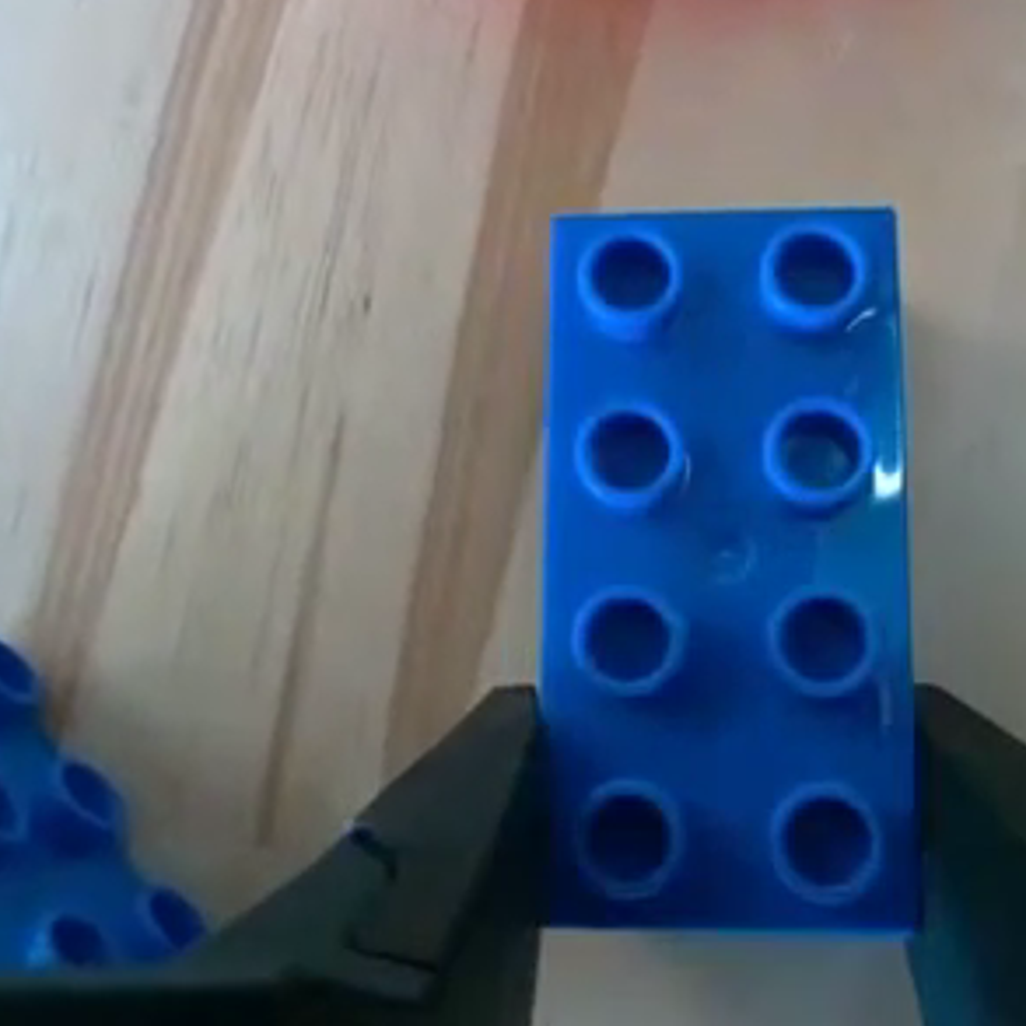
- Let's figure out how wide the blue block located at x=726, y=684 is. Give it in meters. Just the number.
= 0.030
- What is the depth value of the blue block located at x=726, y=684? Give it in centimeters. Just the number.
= 9.3
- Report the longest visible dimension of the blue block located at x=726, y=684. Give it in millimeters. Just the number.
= 59
